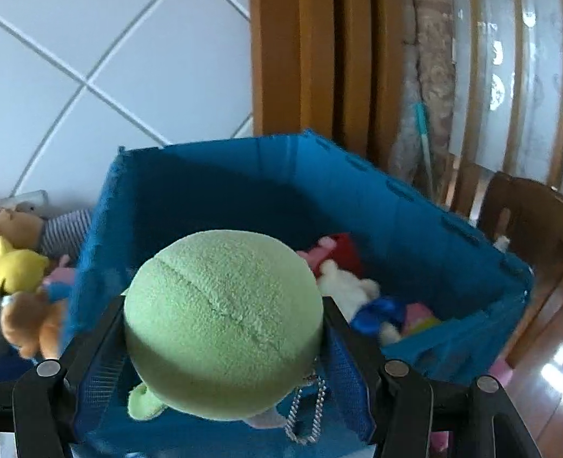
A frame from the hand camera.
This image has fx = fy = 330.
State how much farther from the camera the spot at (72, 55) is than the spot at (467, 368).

321 mm.

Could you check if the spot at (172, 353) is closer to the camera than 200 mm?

Yep.

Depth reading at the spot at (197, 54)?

765 mm.

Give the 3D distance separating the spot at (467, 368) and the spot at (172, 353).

317 mm.

